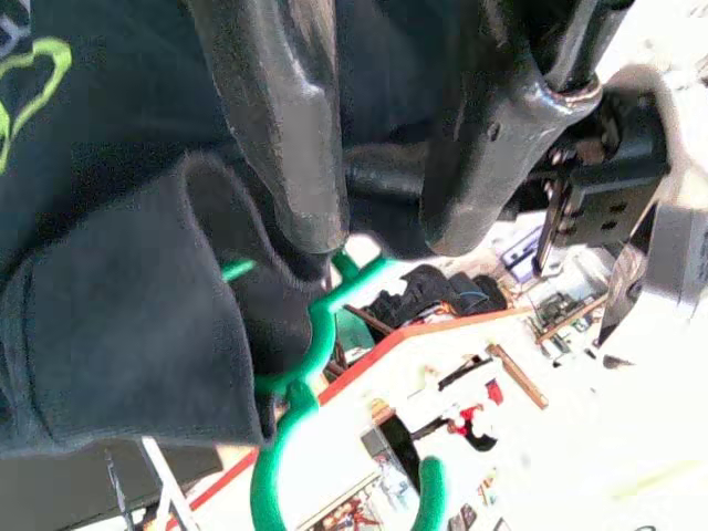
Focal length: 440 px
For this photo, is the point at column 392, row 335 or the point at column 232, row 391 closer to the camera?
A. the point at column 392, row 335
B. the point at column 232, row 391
B
